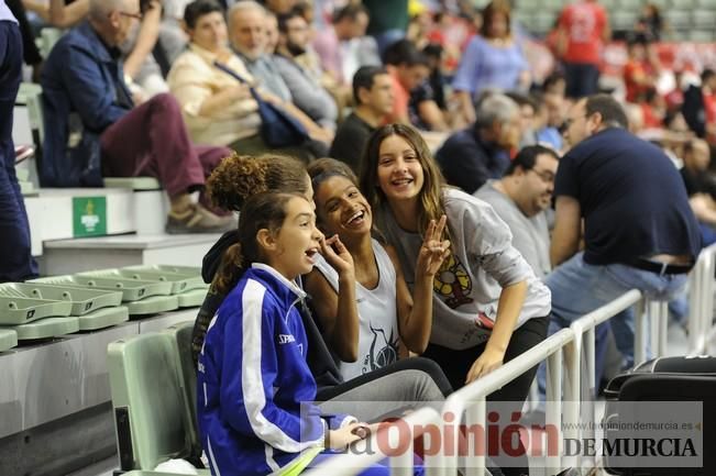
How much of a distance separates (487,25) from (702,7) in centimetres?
1598

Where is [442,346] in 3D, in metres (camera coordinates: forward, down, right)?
(6.78, 0.33, 0.26)

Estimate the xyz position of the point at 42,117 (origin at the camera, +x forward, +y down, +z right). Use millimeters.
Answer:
(9844, -529, -1381)

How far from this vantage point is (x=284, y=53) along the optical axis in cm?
1311

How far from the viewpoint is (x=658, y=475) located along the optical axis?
574 cm

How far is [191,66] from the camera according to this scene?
11.3 m

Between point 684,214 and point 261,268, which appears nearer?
point 261,268

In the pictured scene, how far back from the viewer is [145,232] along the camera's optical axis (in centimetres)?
996

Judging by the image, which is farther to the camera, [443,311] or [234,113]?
[234,113]

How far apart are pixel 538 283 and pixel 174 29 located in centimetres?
610

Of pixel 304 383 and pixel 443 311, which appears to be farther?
pixel 443 311

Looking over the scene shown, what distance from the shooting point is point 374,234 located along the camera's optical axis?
6.43 m

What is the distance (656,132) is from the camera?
2286 centimetres

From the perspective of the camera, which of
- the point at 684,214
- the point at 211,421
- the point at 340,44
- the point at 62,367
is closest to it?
the point at 211,421

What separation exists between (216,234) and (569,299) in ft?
5.49

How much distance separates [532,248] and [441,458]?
4520mm

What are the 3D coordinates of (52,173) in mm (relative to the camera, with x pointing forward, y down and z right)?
(9898, -286, -1345)

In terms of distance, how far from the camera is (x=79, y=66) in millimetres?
9695

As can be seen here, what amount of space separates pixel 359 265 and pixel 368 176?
45 centimetres

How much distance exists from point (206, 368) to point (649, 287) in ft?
13.3

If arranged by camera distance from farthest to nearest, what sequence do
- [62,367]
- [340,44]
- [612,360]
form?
[340,44]
[612,360]
[62,367]

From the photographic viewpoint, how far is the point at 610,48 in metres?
28.5

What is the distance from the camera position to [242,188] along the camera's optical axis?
220 inches
